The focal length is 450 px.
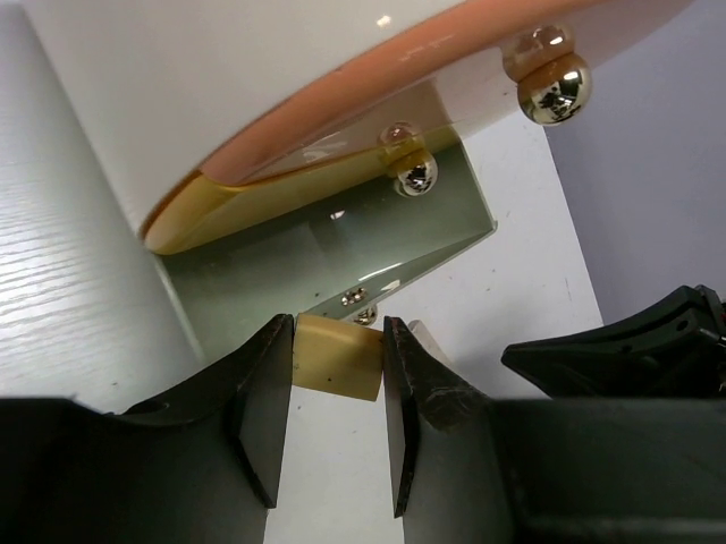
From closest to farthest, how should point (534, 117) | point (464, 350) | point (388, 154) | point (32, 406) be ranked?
point (32, 406)
point (534, 117)
point (388, 154)
point (464, 350)

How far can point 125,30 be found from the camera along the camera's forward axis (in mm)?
108

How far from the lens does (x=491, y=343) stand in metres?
0.426

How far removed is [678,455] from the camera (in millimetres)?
31

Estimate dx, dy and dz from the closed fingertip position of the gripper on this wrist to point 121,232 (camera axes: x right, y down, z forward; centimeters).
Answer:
(-13.0, -4.2, 10.9)

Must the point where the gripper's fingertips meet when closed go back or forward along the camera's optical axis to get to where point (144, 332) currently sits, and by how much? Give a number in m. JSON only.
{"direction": "forward", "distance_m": 0.108}

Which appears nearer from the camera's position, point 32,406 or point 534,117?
point 32,406

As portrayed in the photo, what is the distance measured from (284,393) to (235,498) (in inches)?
1.89

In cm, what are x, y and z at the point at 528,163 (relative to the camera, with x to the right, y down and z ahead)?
(19.9, -12.9, 50.9)

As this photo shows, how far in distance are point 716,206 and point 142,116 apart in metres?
0.576

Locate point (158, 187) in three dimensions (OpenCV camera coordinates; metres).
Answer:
(-0.055, -0.025, 0.124)

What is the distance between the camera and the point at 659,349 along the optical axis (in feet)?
0.812

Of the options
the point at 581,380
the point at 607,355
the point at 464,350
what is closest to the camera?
the point at 607,355

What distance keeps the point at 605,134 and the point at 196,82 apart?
576 millimetres

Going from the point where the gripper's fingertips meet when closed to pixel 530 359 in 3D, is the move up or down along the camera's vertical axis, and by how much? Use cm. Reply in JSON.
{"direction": "down", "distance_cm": 4.1}

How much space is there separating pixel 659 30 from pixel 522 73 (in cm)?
48.4

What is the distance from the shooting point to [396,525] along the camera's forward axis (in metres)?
0.335

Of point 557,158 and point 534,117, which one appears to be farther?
point 557,158

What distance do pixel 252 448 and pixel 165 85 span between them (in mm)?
83

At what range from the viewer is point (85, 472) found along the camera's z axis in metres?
0.041

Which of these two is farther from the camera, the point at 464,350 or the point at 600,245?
the point at 600,245

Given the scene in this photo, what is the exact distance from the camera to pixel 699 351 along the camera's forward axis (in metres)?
0.235

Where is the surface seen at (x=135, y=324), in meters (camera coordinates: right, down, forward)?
(-0.126, 0.028, 0.255)

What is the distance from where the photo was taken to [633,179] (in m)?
0.529

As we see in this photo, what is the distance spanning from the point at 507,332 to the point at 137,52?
40.7 centimetres

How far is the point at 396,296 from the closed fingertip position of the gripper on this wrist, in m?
0.222

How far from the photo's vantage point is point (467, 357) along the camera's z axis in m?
0.405
